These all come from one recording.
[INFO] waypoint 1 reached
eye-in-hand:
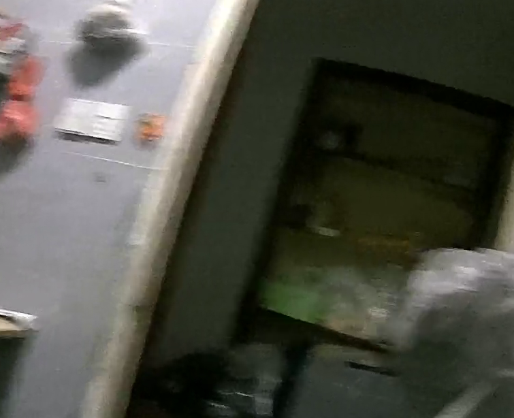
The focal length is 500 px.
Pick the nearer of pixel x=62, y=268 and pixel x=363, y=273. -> Pixel x=62, y=268
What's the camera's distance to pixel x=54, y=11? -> Approx. 1255 millimetres
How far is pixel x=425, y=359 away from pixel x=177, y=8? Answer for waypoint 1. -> Approx. 949 millimetres
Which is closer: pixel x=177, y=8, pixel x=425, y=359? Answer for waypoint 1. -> Pixel x=425, y=359
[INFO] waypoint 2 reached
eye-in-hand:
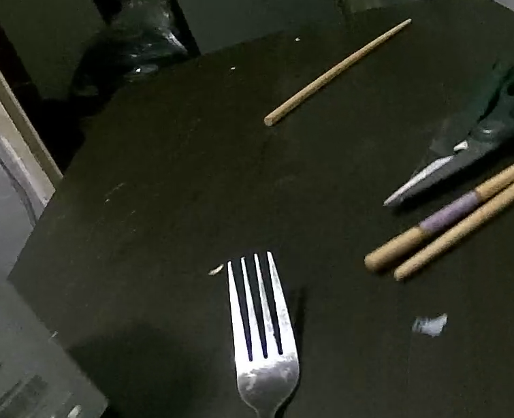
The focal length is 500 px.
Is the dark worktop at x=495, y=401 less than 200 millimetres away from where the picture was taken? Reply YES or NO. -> YES
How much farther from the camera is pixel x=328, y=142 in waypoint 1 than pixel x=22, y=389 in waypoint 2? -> 2144 millimetres
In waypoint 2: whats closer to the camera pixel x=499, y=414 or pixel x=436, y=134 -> Pixel x=499, y=414
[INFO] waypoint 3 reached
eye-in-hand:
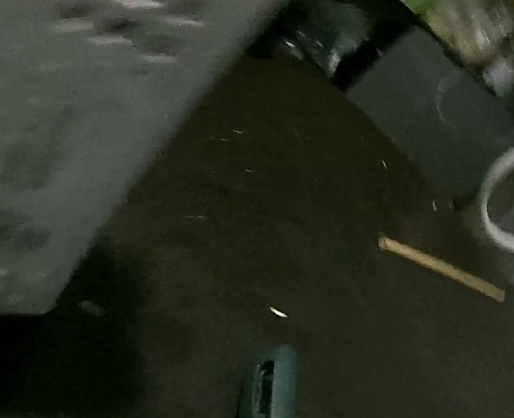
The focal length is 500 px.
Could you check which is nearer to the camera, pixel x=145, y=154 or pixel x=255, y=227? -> Pixel x=145, y=154
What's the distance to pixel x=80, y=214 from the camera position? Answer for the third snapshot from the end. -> Approx. 1097 millimetres
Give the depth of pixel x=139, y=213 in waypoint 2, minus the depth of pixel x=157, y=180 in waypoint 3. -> 97 millimetres
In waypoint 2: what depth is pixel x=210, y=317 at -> Approx. 238 millimetres
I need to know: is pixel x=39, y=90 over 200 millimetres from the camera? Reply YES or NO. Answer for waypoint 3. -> NO
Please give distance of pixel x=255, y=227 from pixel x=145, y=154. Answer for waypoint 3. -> Approx. 161 millimetres
